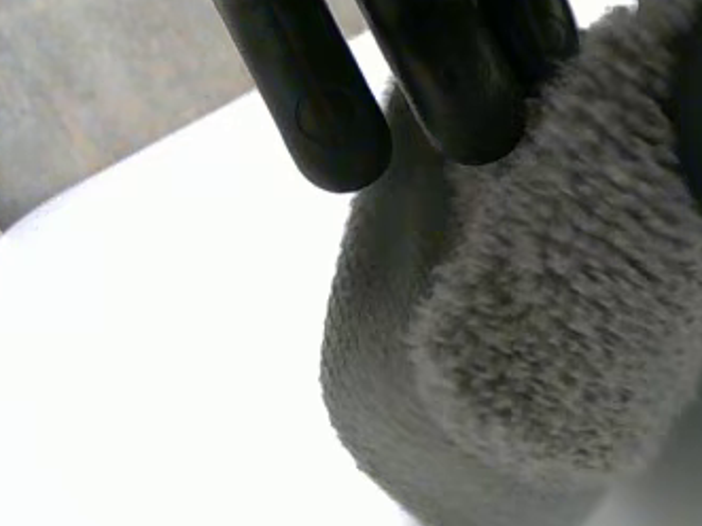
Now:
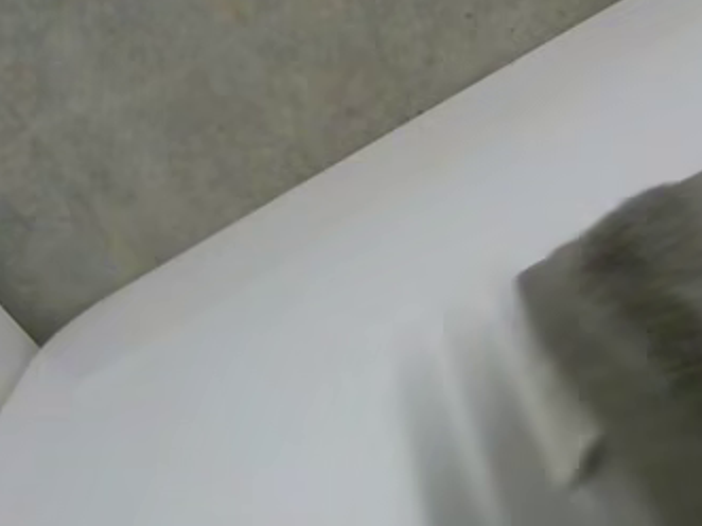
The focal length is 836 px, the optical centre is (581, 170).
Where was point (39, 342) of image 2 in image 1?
[2, 228]
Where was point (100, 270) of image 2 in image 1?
[62, 162]
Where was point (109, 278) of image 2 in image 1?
[70, 171]
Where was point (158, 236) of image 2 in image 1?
[117, 132]
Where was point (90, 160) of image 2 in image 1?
[51, 55]
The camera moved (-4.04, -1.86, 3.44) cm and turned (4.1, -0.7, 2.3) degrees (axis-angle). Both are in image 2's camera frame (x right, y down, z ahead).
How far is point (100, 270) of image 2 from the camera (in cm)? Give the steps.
In image 1: (62, 162)
Lens distortion: small
Corrected for the turn = (62, 162) rotated by (-4.1, 0.7, -2.3) degrees = (76, 242)
Disparity in y = 242 - 270 = -28 px
Pixels from centre = 242 - 170 = 72 px
Depth = (focal length * move down - pixels from centre * move ahead) / disparity = (836 * (-1.86) - 72 * 3.44) / (-28) = (-1554.96 - 247.68) / (-28) = -1802.64 / (-28) = 64.4 cm
